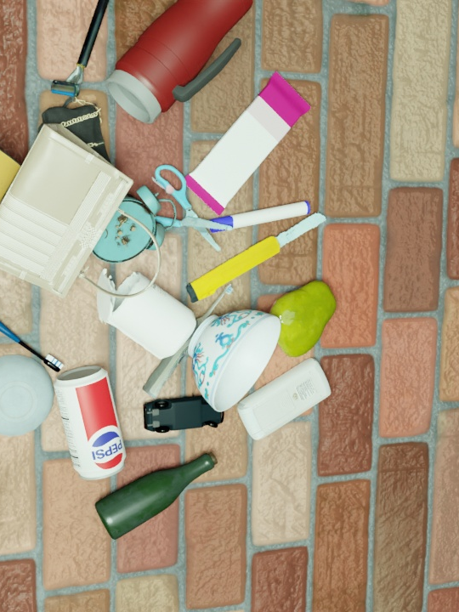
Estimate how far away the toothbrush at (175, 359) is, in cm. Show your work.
Edge pixels: (229, 283), (149, 396)
Actual span across the view: about 18.6 cm
Apparent span = sqrt((229 - 149)^2 + (396 - 283)^2) = 138 px
Focal length: about 780 px
Distance = focal length * actual span / apparent span = 780 * 18.6 / 138 = 105.1 cm
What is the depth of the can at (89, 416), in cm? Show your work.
Edge pixels: (77, 367), (102, 479)
Actual span across the view: about 14.7 cm
Apparent span = sqrt((102 - 77)^2 + (479 - 367)^2) = 115 px
Distance = focal length * actual span / apparent span = 780 * 14.7 / 115 = 99.7 cm
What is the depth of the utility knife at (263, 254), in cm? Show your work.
Edge pixels: (189, 295), (322, 214)
Actual span across the view: about 21.2 cm
Apparent span = sqrt((322 - 189)^2 + (295 - 214)^2) = 156 px
Distance = focal length * actual span / apparent span = 780 * 21.2 / 156 = 106.0 cm
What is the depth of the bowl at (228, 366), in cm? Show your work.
Edge pixels: (230, 312), (230, 408)
Actual span across the view: about 12.6 cm
Apparent span = 408 - 312 = 96 px
Distance = focal length * actual span / apparent span = 780 * 12.6 / 96 = 102.4 cm
